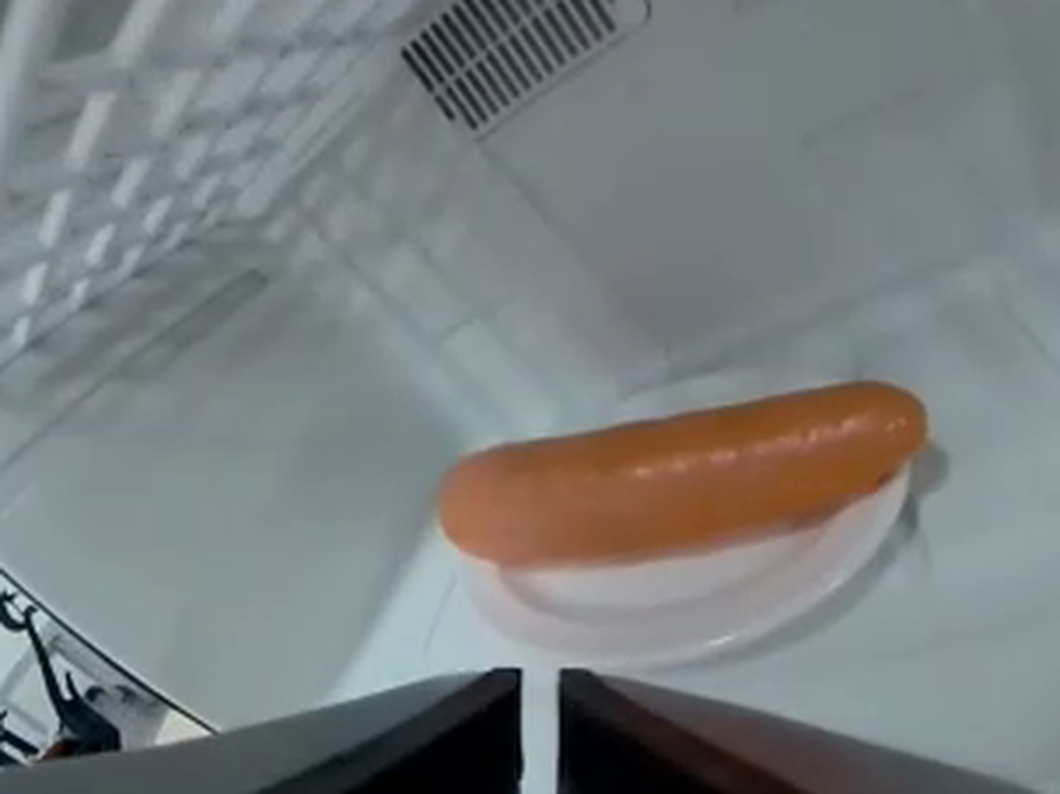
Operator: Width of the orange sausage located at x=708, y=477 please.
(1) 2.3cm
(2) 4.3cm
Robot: (2) 4.3cm
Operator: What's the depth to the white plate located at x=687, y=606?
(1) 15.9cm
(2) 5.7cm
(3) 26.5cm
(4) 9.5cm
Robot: (1) 15.9cm
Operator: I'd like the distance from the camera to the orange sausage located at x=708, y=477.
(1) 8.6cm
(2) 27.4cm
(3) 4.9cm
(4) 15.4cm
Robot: (4) 15.4cm
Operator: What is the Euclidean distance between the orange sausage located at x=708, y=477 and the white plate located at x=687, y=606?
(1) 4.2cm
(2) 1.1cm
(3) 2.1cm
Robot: (1) 4.2cm
